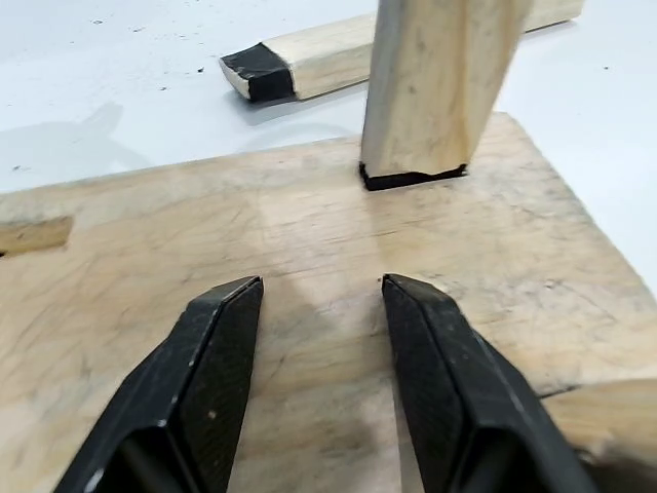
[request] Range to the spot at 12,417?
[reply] Approximately 8.3 cm.
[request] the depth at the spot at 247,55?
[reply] Approximately 17.0 cm.
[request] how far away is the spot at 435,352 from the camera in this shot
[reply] Approximately 6.1 cm.
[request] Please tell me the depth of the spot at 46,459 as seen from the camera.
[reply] Approximately 7.8 cm.
